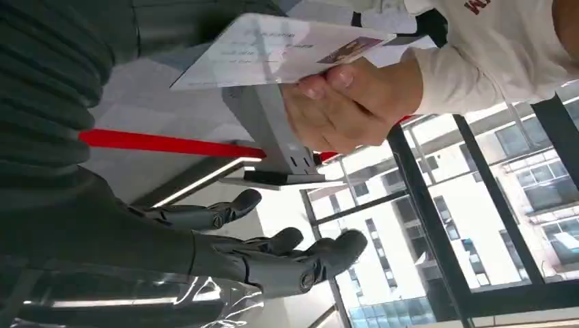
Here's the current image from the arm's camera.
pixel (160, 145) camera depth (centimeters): 88.5
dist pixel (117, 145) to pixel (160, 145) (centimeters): 12.7
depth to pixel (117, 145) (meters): 0.781
